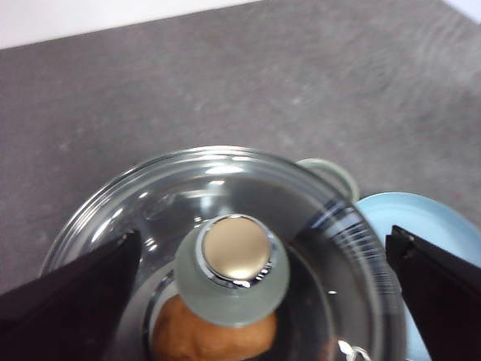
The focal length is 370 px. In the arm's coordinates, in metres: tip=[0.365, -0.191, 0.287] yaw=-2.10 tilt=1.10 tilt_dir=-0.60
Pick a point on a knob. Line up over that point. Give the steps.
Knob: pixel (233, 268)
Where the gripper would land: (238, 345)
Error right in the image ≈ -0.007 m
Error up in the image ≈ 0.028 m
Image right, in the arm's axes = (cos(yaw), sin(yaw)) = (cos(-2.10), sin(-2.10)) = (-0.505, -0.863)
Image up, in the arm's axes = (-sin(yaw), cos(yaw)) = (0.863, -0.505)
Move = error right × image right + error up × image up = -0.007 × (-0.505, -0.863) + 0.028 × (0.863, -0.505) = (0.028, -0.008) m
Goal = tip + move = (0.365, -0.191) + (0.028, -0.008) = (0.393, -0.199) m
Length of the move = √(0.028² + (-0.008)²) = 0.029 m
Lined up before moving (within 0.02 m)? 0.029 ≥ 0.02, so no
